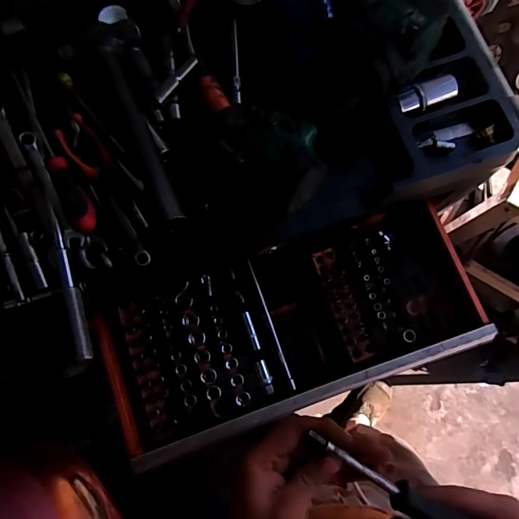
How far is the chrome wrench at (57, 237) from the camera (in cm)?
47.2
